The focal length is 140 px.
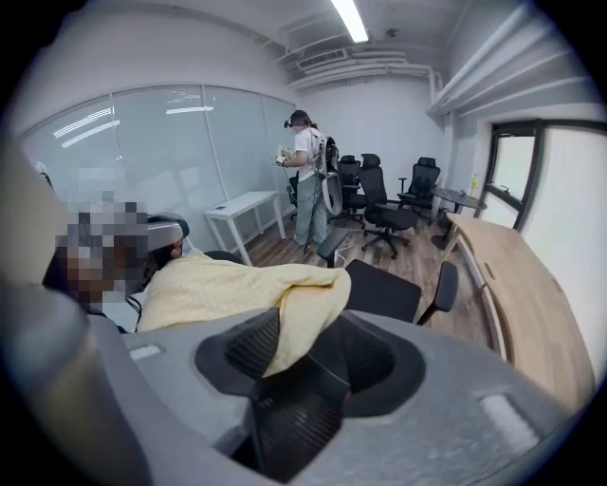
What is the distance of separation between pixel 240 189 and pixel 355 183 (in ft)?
7.215

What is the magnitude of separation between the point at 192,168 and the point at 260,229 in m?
1.488

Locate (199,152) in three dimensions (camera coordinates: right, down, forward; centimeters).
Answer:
(-137.5, -113.7, 145.3)

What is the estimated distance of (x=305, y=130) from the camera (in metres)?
1.308

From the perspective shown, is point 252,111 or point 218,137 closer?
point 218,137

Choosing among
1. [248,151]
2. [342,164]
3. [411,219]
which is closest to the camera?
[411,219]

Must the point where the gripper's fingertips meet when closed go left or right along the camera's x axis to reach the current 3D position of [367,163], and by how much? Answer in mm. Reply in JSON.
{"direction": "right", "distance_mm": 783}

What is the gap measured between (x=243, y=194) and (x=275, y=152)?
3.841 feet

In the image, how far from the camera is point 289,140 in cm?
287.2

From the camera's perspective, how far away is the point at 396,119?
2085mm

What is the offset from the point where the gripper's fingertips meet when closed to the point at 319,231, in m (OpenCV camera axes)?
(0.203, -0.169, 1.884)

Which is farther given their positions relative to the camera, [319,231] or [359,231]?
[359,231]

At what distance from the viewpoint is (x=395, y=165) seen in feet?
8.527

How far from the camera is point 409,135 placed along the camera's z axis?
213.5cm

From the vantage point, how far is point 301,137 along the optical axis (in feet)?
4.208

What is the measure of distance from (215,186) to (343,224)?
215.6cm

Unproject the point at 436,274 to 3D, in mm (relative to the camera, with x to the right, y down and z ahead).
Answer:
(1548, 416, 1313)

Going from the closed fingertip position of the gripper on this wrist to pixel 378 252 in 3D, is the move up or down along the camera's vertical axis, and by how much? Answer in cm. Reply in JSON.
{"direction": "down", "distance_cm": 11.5}

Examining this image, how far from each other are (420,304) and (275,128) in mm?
3585

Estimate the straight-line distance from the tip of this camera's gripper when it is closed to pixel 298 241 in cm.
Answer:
208.7

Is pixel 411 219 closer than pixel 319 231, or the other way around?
pixel 411 219

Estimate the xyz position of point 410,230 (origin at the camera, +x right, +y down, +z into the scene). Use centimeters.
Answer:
(181.3, -16.0, 215.5)

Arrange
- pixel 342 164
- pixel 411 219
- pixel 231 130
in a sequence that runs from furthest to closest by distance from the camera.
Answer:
pixel 342 164, pixel 231 130, pixel 411 219

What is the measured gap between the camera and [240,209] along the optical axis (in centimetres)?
153.5

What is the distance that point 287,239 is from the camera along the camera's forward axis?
2391 mm

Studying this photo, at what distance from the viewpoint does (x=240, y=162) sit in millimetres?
2029

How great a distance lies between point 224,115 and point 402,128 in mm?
3235
